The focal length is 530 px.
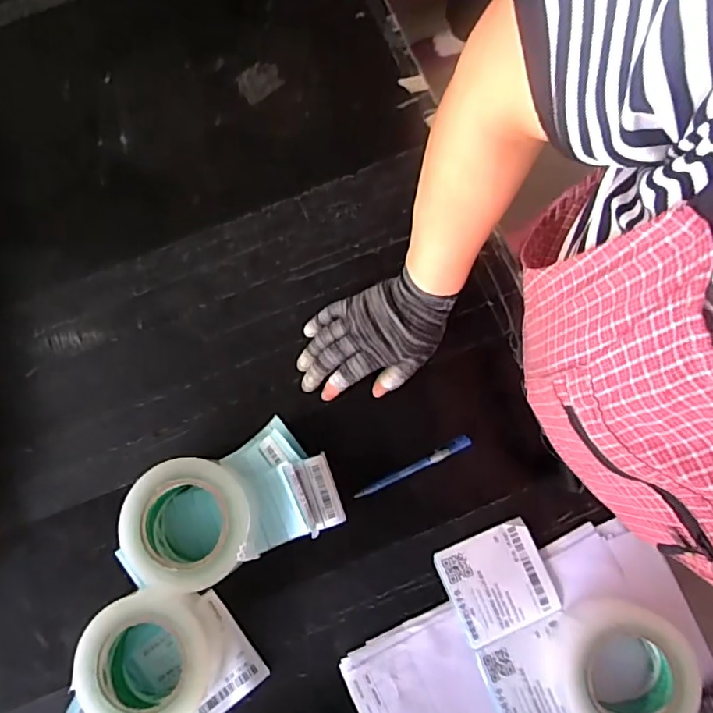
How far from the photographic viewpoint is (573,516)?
543mm

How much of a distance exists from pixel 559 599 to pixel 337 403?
30.5 cm

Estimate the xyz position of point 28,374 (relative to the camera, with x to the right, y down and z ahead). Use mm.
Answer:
(-359, 20, 591)

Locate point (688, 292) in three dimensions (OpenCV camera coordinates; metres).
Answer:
(0.141, -0.027, 0.223)

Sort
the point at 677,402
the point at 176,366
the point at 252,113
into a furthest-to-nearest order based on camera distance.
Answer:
1. the point at 252,113
2. the point at 176,366
3. the point at 677,402

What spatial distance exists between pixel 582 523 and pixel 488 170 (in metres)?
0.371

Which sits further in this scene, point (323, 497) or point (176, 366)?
point (176, 366)

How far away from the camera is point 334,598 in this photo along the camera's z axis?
53.5 cm

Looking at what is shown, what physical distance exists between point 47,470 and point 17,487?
33mm

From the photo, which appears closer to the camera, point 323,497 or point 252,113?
point 323,497

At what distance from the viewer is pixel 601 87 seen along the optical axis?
229mm

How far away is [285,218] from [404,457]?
304 mm

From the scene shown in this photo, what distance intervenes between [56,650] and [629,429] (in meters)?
0.571

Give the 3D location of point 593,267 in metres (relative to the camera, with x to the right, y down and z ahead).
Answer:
(0.127, -0.047, 0.284)

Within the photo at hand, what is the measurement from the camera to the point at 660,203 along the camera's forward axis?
23.5 centimetres

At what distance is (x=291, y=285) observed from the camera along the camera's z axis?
60.4 cm

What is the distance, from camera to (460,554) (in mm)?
537

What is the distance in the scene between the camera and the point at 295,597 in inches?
20.98

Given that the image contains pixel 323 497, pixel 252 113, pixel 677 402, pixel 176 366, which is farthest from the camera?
pixel 252 113

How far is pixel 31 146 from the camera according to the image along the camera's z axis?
0.653 meters

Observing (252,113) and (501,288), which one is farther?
(252,113)

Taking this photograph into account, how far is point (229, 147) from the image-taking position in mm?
649

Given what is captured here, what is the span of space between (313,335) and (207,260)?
15.4 centimetres
